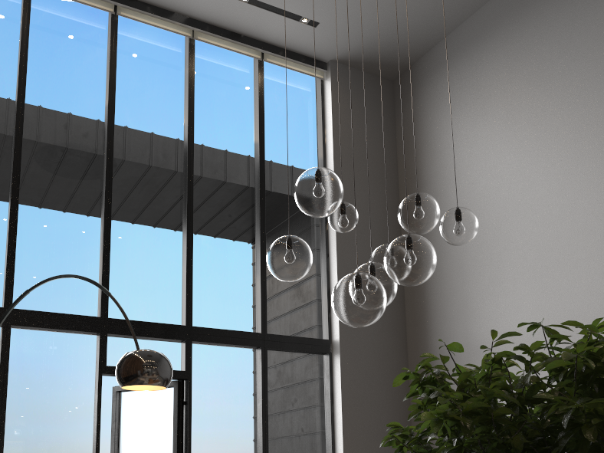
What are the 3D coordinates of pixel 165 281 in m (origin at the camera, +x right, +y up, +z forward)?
(-1.39, -0.56, 6.86)

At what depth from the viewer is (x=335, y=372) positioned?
7.33 meters

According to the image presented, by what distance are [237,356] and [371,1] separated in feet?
13.3

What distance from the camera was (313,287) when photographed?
776cm

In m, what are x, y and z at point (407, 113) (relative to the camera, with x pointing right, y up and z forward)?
(1.30, 1.36, 8.70)

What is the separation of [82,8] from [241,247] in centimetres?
294

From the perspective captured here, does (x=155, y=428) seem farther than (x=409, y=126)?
No

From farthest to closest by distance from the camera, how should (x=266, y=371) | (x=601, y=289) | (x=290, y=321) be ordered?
(x=290, y=321)
(x=266, y=371)
(x=601, y=289)

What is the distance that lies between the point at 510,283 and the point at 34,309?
4.56 meters

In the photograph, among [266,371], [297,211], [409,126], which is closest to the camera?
[266,371]

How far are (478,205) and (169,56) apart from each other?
373 centimetres

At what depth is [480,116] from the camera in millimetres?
7534

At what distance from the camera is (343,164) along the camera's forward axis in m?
8.23

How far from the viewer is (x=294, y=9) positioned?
7793 mm

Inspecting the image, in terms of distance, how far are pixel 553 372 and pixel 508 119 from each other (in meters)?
6.97

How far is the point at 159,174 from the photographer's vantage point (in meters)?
7.24

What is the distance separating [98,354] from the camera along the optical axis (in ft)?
20.3

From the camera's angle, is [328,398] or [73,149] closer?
[73,149]

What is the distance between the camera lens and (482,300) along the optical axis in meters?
6.94

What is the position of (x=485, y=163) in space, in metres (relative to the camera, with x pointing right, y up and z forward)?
(1.92, 0.64, 7.32)

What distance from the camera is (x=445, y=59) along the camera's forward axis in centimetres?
824

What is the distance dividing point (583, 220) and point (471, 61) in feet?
8.28

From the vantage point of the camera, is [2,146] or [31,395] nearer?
[31,395]
